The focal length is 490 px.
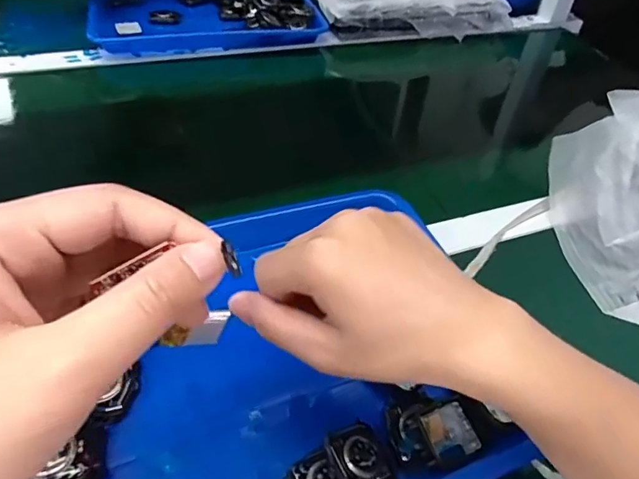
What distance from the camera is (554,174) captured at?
19.23 inches

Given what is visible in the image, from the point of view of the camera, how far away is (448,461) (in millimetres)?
296

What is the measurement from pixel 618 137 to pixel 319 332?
0.384 meters

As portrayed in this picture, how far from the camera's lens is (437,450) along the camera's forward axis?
295 mm

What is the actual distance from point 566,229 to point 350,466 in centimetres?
31.3

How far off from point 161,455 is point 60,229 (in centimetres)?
21.0

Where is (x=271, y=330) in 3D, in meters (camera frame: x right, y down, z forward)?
(-0.022, 0.043, 0.236)

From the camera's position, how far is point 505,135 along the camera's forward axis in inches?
38.14

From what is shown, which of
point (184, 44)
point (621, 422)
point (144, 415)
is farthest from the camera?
point (184, 44)

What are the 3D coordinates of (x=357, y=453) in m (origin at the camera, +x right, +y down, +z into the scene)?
(0.023, 0.123, 0.290)

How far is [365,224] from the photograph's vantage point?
0.754 ft

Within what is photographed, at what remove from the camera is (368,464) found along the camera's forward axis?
287mm

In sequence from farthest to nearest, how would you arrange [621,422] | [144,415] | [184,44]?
1. [184,44]
2. [144,415]
3. [621,422]

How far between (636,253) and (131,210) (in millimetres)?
433

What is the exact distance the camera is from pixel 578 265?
1.438 feet

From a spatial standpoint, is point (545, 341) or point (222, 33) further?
point (222, 33)

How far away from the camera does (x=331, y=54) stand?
2.510ft

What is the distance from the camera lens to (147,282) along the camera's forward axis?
139 mm

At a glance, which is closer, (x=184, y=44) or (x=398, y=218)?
(x=398, y=218)

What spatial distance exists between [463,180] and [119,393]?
2.905 ft

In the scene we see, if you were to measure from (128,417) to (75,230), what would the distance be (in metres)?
0.206

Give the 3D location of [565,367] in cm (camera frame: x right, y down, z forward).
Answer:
(11.6, 6.0, 23.0)
